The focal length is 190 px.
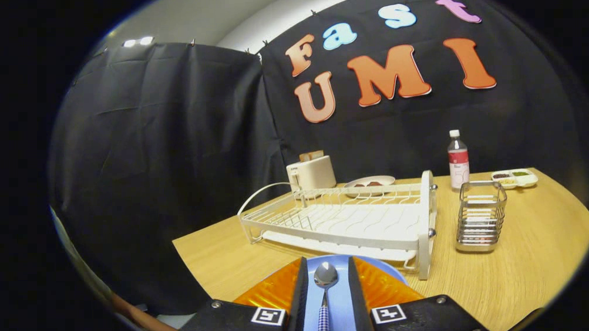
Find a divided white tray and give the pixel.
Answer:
(514, 178)

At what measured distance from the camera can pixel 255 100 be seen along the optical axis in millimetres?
1243

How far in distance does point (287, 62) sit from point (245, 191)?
0.991 m

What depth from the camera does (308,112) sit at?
1.085m

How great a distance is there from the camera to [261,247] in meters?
0.435

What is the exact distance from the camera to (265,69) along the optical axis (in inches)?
50.78

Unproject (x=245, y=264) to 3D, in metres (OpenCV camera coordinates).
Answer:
(-0.121, 0.250, 0.369)

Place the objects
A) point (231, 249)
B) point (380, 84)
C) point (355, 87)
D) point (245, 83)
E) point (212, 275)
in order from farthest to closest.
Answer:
point (245, 83) → point (355, 87) → point (380, 84) → point (231, 249) → point (212, 275)

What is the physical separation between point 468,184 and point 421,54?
72.0 centimetres

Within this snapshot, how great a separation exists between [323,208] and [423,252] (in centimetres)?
40.6

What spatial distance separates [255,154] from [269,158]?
105 mm

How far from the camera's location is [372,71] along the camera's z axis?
75.4 cm

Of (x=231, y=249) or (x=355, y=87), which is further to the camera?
(x=355, y=87)

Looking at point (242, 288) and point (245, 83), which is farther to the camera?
point (245, 83)

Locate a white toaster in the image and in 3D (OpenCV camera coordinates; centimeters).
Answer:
(311, 173), at (6.4, 3.4, 72.3)

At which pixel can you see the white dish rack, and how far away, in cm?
(348,220), 43.7 cm

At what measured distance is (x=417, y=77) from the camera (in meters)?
0.611

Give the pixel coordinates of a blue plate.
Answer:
[337, 314]

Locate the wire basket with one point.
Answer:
[480,216]

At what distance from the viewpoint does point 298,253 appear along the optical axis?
0.360m

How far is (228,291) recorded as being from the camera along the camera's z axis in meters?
0.271

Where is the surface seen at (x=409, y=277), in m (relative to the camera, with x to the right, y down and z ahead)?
(0.158, 0.183, 0.193)

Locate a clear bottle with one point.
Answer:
(458, 161)
